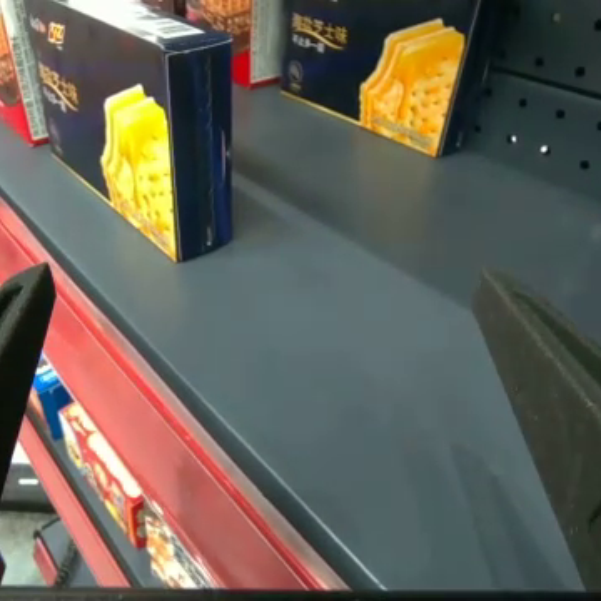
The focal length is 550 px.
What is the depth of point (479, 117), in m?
0.40
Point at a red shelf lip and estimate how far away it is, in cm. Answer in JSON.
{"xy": [239, 535], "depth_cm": 19.0}
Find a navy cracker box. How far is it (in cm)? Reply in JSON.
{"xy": [384, 59], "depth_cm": 39.7}
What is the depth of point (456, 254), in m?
0.30
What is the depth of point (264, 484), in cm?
20.2
